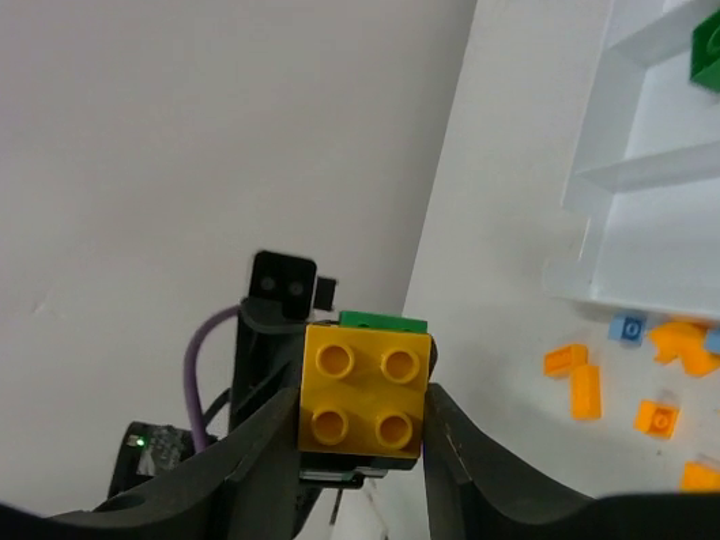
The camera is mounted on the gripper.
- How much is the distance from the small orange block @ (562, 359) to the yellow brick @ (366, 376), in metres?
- Roughly 0.24 m
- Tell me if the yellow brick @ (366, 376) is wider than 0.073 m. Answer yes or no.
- No
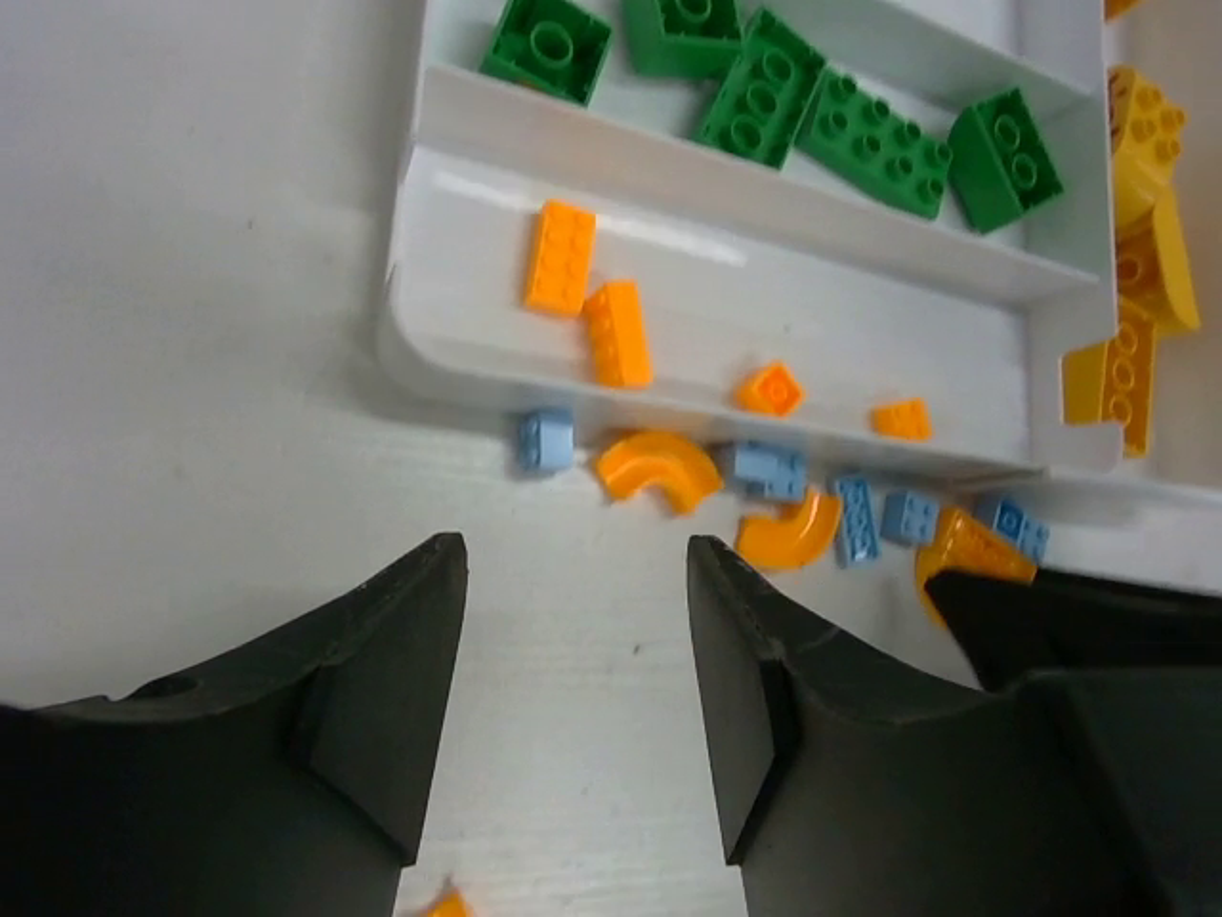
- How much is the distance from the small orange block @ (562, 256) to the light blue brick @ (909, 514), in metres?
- Roughly 0.15 m
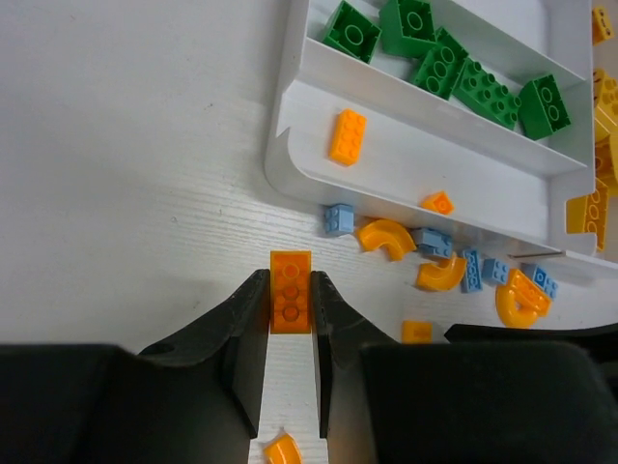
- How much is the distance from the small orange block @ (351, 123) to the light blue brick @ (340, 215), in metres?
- Roughly 0.06 m
